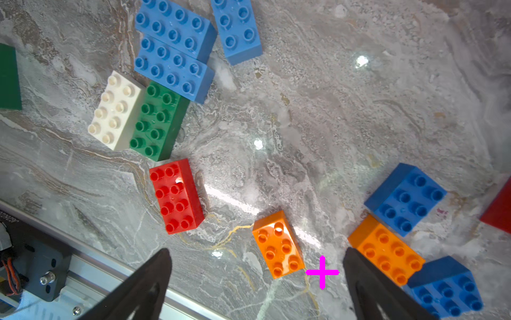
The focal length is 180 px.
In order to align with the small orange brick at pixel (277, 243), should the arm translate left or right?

Right

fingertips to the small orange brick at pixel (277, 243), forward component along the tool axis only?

~5.2 cm

